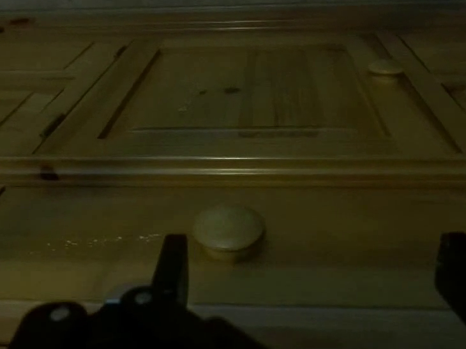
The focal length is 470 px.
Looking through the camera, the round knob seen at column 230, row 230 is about 11.6 inches away.
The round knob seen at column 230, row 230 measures 1.8 inches across.
